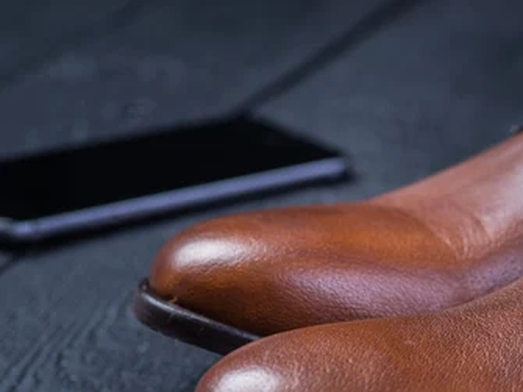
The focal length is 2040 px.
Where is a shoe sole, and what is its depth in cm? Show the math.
Position in the image: (186, 324)
Edge pixels: (133, 302), (242, 345)
Apparent size = sqrt((242 - 133)^2 + (345 - 302)^2) = 117 px
Real size: about 3.4 cm
Distance = focal length * real size / apparent size = 2040 * 3.4 / 117 = 59.3 cm
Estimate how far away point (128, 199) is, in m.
0.77
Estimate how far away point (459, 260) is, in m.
0.60
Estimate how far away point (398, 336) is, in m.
0.51
